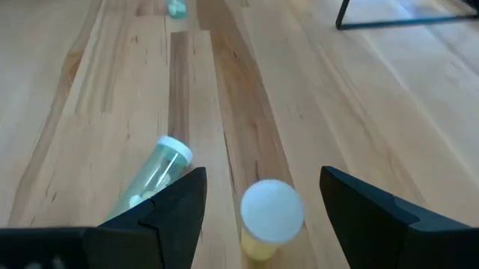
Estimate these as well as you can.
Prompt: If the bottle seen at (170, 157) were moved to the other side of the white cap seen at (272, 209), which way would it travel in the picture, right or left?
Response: Right

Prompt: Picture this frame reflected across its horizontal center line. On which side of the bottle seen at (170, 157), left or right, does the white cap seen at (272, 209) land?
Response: Right

